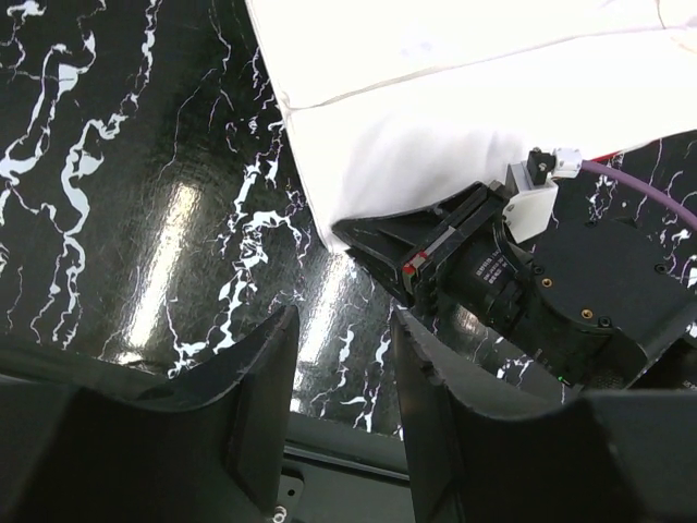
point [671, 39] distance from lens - 40 cm
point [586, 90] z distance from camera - 39 cm
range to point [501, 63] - 37 cm
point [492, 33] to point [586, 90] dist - 11 cm
